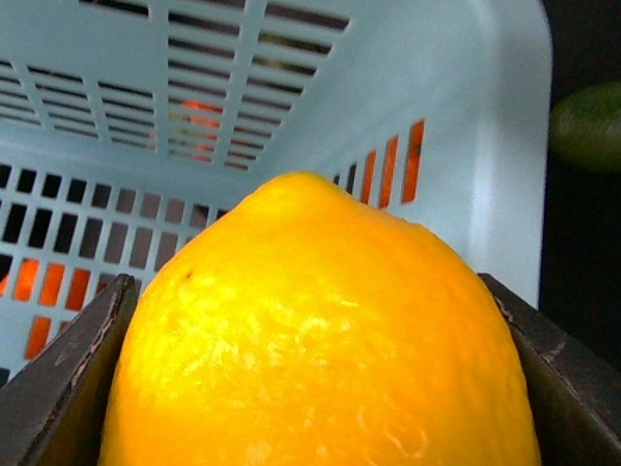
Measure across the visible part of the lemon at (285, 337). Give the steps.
Actual size ≈ 5.4 cm
Edge pixels: (127, 337), (509, 337)
Apparent size = 509 - 127 = 382 px
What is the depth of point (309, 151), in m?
0.24
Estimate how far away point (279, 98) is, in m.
0.22
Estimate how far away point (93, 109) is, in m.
0.26
